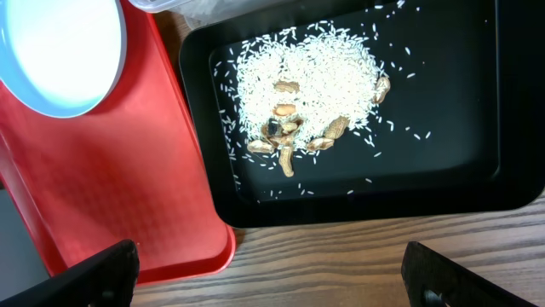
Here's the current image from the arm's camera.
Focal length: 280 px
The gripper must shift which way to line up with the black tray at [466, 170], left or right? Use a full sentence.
The side of the gripper that the black tray is on is the right.

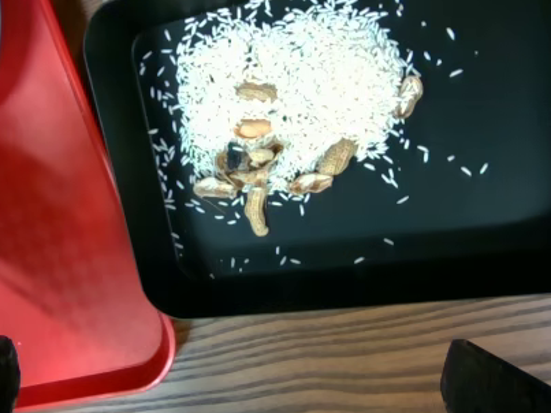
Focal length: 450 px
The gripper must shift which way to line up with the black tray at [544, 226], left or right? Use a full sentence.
The side of the gripper that the black tray is on is the right.

